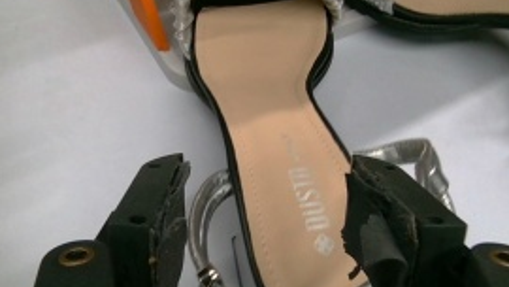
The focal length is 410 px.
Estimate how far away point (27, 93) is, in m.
0.237
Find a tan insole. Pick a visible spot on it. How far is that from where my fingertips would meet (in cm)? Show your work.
Where the fingertips would meet: at (270, 191), depth ~ 11.2 cm
Tan insole: at (259, 40), depth ~ 22.6 cm
Forward = object depth - fingertip depth = 22.6 - 11.2 = 11.4 cm
Right of the fingertips ~ 0.5 cm
Down from the fingertips ~ -7.7 cm
Total distance = sqrt(forward**2 + right**2 + down**2) = sqrt(11.4**2 + 0.5**2 + (-7.7)**2) = 13.8 cm
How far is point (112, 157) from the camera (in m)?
0.217
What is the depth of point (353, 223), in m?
0.109
